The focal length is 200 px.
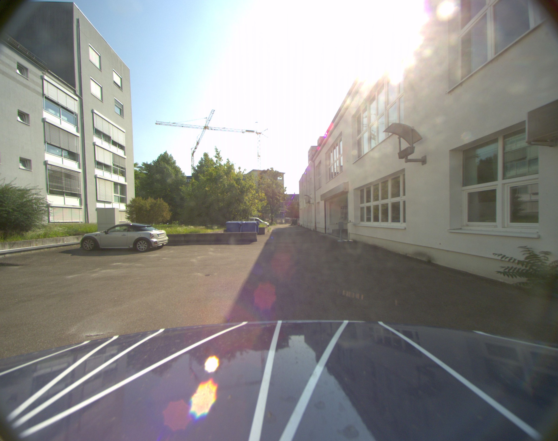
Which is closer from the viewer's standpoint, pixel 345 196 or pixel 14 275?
pixel 14 275

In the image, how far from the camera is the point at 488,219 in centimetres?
462

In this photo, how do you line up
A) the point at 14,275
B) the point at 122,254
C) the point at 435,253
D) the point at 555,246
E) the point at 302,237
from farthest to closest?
the point at 302,237, the point at 122,254, the point at 14,275, the point at 435,253, the point at 555,246

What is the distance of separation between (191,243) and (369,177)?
10566 millimetres

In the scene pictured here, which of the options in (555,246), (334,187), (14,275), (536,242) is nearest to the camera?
(555,246)

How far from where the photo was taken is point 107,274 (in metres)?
6.28

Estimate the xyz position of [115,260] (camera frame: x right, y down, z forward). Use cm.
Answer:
(-690, 158, 821)

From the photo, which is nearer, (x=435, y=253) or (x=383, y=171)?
(x=435, y=253)

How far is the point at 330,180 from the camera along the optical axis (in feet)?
59.8

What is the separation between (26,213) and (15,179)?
7.46 m

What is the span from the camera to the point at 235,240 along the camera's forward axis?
11917 mm

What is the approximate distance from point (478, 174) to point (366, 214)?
5.21 meters

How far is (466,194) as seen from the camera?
4974 millimetres

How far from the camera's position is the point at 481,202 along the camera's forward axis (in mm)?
5760

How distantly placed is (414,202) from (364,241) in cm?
431

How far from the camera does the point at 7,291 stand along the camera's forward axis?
481 cm

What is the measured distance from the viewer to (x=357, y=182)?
35.8ft

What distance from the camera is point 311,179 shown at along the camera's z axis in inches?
1026

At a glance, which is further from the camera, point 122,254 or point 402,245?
point 122,254

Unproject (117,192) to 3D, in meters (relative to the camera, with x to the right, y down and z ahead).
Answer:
(-17.97, -3.34, 21.65)

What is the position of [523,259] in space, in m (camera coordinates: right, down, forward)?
(4.46, 0.66, 3.58)

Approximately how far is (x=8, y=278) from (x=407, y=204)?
1279 cm

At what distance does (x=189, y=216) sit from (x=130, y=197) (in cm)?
941
